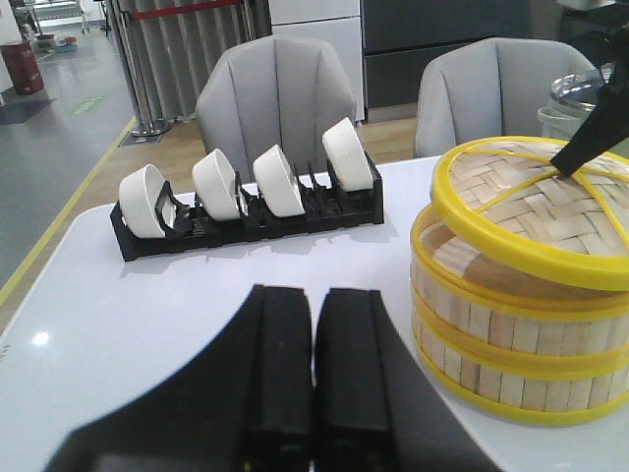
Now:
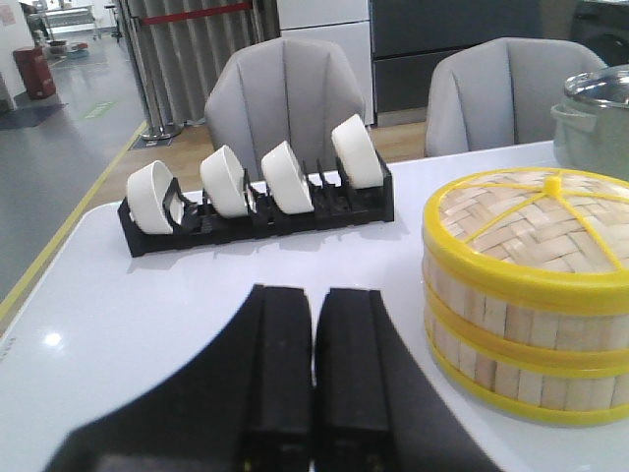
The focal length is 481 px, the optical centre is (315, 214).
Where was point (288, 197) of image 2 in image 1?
[279, 200]
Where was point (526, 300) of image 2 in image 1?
[508, 307]
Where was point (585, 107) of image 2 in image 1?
[570, 110]
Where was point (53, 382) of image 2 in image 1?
[49, 387]
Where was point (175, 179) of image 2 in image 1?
[167, 182]
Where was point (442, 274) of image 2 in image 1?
[429, 281]
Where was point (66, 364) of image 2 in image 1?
[61, 369]
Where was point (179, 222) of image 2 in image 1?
[171, 226]
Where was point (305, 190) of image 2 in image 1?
[296, 193]
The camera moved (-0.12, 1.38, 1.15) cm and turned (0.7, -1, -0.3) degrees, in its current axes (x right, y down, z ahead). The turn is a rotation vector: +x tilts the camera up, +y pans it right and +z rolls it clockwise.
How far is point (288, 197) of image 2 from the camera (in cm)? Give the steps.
Same point in image 1: (279, 200)
Lens distortion: small
Corrected for the turn = (279, 200) rotated by (-0.7, 1, 0.3) degrees = (287, 206)
Shift in y = 206 - 197 = 9 px, too small to triangulate
Depth ~ 71.1 cm
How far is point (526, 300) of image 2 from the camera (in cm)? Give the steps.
Same point in image 1: (508, 307)
Lens distortion: small
Corrected for the turn = (508, 307) rotated by (-0.7, 1, 0.3) degrees = (518, 315)
Shift in y = 315 - 300 = 15 px
Pixels from centre = 315 - 214 = 101 px
Depth = (focal length * move down - pixels from centre * move ahead) / shift = (481 * 1.38 - 101 * 1.15) / 15 = (663.78 - 116.15) / 15 = 547.63 / 15 = 36.5 cm
